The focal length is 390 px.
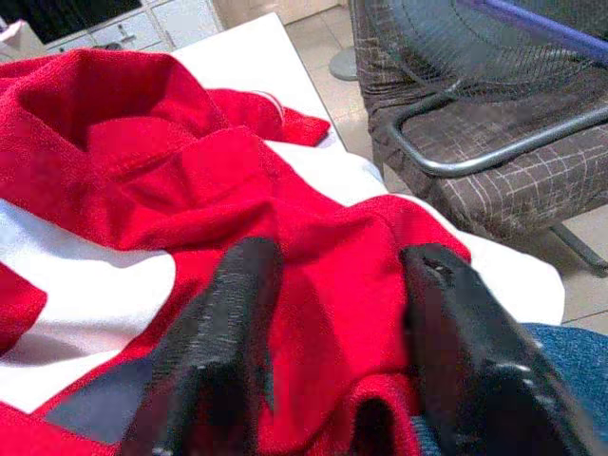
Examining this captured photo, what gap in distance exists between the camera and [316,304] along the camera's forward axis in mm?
97

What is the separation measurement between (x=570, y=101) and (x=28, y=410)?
2.751 ft

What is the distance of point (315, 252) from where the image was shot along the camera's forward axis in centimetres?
10.4

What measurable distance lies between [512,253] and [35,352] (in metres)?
0.179

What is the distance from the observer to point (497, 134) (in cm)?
67.9

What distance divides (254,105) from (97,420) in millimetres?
215

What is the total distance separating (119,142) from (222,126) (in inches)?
2.16

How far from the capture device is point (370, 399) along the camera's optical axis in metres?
0.073

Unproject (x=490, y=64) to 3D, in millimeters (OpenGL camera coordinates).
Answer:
(302, 273, -630)

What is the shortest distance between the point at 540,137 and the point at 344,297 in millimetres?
654

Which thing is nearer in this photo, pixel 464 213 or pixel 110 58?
pixel 110 58

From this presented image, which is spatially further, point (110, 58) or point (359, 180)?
point (359, 180)

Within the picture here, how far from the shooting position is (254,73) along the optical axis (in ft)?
1.345

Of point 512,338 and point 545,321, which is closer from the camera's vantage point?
point 512,338

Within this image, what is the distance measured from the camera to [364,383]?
7.7cm

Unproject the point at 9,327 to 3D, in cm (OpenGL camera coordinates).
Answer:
(-7.5, -2.5, -9.6)

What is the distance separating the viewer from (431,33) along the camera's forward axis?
610 mm

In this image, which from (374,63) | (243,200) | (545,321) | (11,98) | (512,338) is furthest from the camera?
(374,63)

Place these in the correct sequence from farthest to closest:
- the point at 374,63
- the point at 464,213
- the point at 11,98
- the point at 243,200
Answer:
the point at 374,63
the point at 464,213
the point at 243,200
the point at 11,98

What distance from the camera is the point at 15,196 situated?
0.092 meters

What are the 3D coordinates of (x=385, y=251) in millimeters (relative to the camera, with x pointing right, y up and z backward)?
(19, -5, -95)

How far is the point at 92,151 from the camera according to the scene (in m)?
0.114

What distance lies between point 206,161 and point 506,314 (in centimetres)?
9.4
